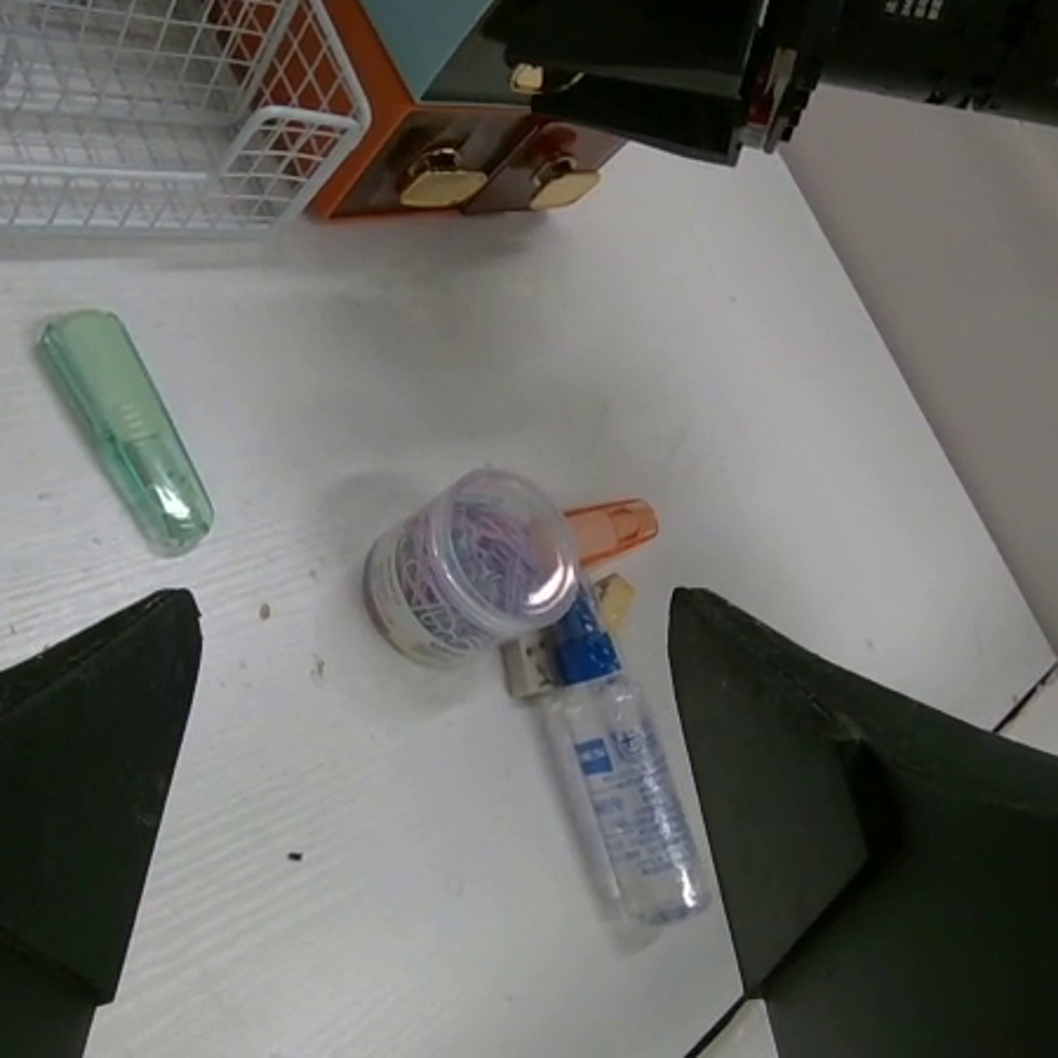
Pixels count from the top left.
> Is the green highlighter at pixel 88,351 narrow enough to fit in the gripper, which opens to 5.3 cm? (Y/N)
Y
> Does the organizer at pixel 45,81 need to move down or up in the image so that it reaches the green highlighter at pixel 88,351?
down
